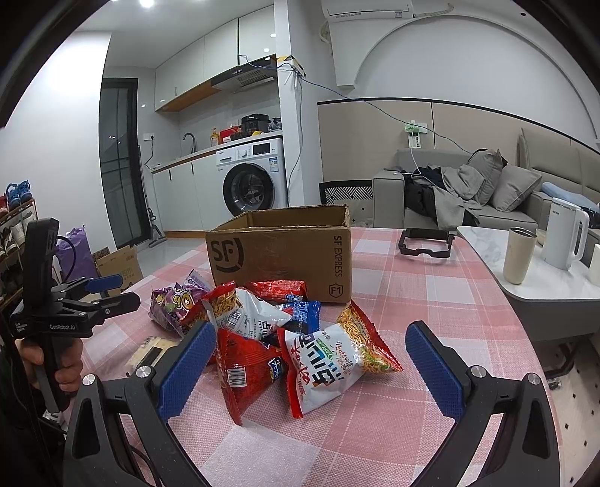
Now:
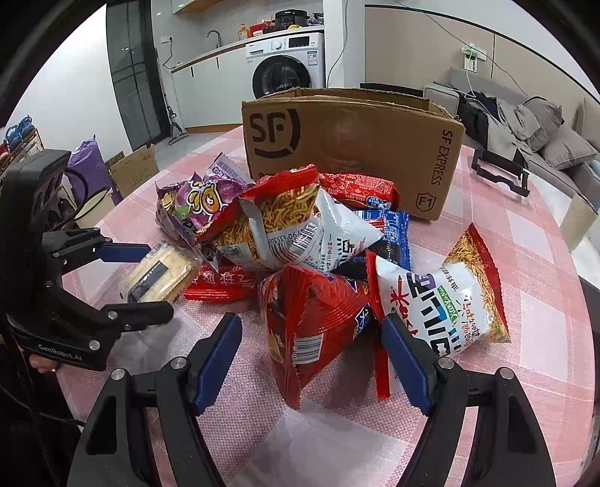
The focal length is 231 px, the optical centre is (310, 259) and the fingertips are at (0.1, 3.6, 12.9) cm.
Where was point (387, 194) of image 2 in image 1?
[298, 291]
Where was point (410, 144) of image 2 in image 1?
[312, 253]
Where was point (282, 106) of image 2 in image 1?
[230, 235]
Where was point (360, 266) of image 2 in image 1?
[276, 337]
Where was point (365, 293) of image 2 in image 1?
[276, 351]
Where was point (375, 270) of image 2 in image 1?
[284, 338]
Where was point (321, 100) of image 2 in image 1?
[253, 231]
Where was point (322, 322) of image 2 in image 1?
[244, 360]
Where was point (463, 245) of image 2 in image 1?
[343, 313]
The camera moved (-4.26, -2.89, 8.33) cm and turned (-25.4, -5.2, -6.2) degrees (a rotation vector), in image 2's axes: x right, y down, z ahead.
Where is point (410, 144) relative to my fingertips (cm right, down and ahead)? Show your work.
Same point in image 1: (312, 253)
Lens distortion: too large to triangulate
Estimated depth: about 14.3 cm
Right of the camera: about 7.4 cm
Down from the camera: about -8.5 cm
Offset = (right, down, depth) - fingertips = (7.4, -8.5, 14.3) - (0.1, 3.6, 12.9) = (7.3, -12.1, 1.4) cm
Between the fingers? no
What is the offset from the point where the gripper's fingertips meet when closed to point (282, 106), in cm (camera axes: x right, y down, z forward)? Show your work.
Same point in image 1: (230, 235)
Lens distortion: large, but it mostly cancels out here
With the camera's turn undone = (230, 235) rotated by (25.4, 5.2, 6.2) degrees = (251, 112)
Parallax in x = 251 - 282 = -31 px
Pixels from centre = 251 - 310 = -59 px
Depth = (focal length * move right - pixels from centre * move ahead) / parallax = (231 * (-4.26) - (-59) * 8.33) / (-31) = (-984.06 - (-491.47)) / (-31) = -492.59 / (-31) = 15.9 cm
Right of the camera: about -2.3 cm
Down from the camera: about -12.7 cm
Offset = (right, down, depth) - fingertips = (-2.3, -12.7, 15.9) - (0.1, 3.6, 12.9) = (-2.4, -16.3, 3.0) cm
Between the fingers? no
